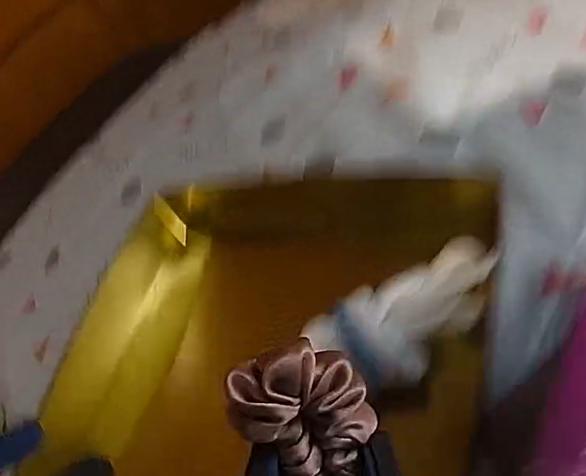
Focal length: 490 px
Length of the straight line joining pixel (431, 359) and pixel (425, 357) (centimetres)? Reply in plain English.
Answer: My estimate is 2.4 centimeters.
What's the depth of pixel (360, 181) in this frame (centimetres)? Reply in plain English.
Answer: It's roughly 31.7 centimeters from the lens.
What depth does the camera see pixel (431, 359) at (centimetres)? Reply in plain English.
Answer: Pixel (431, 359) sits about 25.8 centimeters away.
